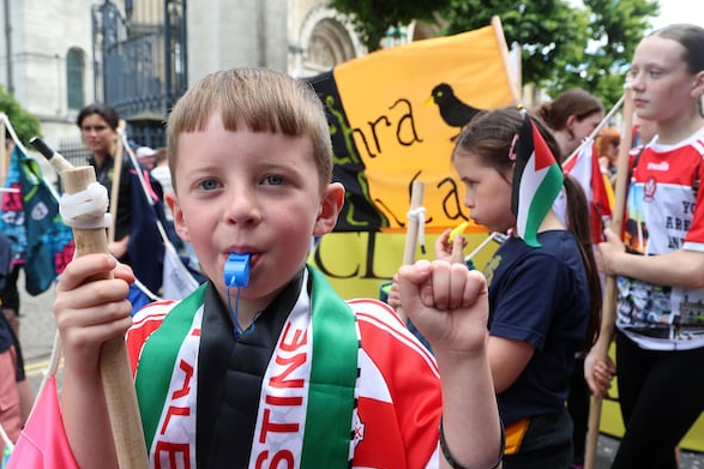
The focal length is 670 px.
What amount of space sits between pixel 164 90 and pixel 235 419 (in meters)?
13.0

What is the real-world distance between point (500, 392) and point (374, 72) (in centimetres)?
255

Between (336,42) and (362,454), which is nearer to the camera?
(362,454)

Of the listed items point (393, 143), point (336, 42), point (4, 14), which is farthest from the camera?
point (4, 14)

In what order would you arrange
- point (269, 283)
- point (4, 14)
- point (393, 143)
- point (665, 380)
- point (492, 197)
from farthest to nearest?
point (4, 14) → point (393, 143) → point (665, 380) → point (492, 197) → point (269, 283)

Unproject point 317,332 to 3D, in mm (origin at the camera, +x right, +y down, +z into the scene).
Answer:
(-61, 172, 1167)

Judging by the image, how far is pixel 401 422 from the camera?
1.19 m

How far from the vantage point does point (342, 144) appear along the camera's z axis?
4.07 metres

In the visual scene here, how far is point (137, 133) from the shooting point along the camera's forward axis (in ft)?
41.5

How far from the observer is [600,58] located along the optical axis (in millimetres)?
26140

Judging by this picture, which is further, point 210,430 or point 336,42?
point 336,42

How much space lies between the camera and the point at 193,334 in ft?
3.94

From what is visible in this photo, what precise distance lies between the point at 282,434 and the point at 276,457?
0.13ft

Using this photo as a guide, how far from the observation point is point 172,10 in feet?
43.3

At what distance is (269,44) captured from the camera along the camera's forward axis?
12.8 metres

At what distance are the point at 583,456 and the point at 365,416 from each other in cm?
299

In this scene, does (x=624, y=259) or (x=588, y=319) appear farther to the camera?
(x=624, y=259)

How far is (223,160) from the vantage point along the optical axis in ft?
3.53

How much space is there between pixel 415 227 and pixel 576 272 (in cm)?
50

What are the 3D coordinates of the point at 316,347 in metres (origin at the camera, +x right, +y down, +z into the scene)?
(-0.06, 0.20, 1.16)

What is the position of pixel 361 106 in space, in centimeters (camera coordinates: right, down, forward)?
(6, -76, 399)

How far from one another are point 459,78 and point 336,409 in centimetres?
297

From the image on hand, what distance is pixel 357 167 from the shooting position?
4.03m
